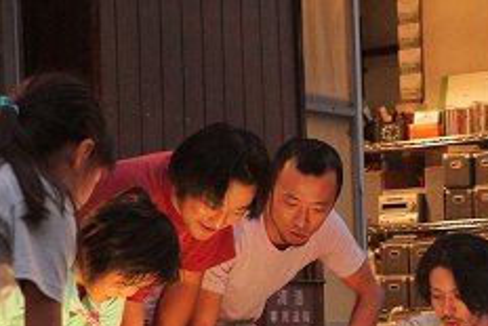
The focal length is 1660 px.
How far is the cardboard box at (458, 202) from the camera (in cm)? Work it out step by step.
Edge pixels: (458, 188), (458, 220)
Physical size ≈ 21.0 cm
Size in the image = 220 − 188 = 32 px
Distance = focal length × physical size ÷ size in the image = 1660 × 21.0 ÷ 32 = 1089.4 cm
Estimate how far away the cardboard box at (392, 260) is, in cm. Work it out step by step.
Edge pixels: (375, 258), (410, 258)
Physical size ≈ 23.7 cm
Size in the image = 410 − 375 = 35 px
Distance = focal length × physical size ÷ size in the image = 1660 × 23.7 ÷ 35 = 1124.1 cm
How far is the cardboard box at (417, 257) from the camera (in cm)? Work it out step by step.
Edge pixels: (432, 237), (409, 274)
Physical size ≈ 29.3 cm
Size in the image = √((432 − 409)² + (274 − 237)²) = 44 px
Distance = focal length × physical size ÷ size in the image = 1660 × 29.3 ÷ 44 = 1105.4 cm
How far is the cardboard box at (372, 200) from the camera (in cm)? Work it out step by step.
Edge pixels: (373, 170), (372, 224)
Physical size ≈ 38.7 cm
Size in the image = √((373 − 372)² + (224 − 170)²) = 54 px
Distance = focal length × physical size ÷ size in the image = 1660 × 38.7 ÷ 54 = 1189.7 cm
